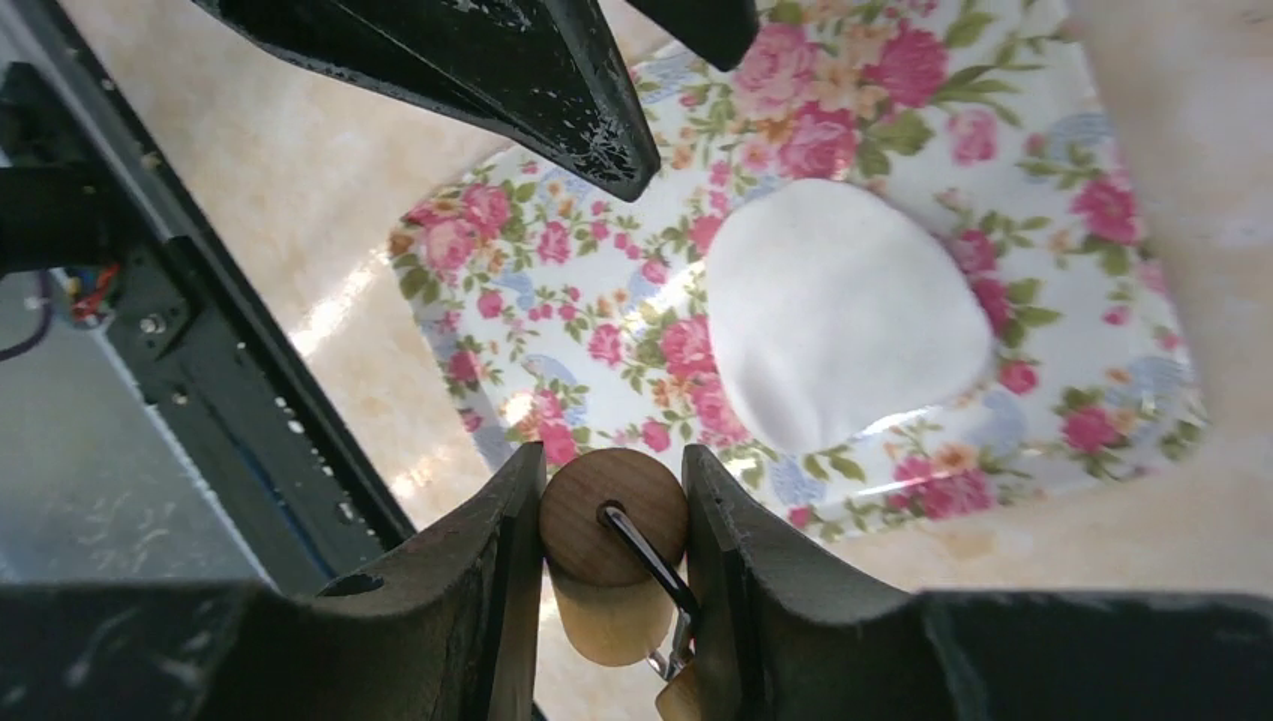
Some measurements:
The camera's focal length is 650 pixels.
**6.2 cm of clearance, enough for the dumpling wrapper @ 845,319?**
Nope.

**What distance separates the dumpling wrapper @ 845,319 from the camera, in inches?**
That's 10 in.

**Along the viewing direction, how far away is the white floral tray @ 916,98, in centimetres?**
23 cm.

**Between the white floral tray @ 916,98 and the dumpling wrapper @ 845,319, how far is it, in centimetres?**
Just about 8 cm.

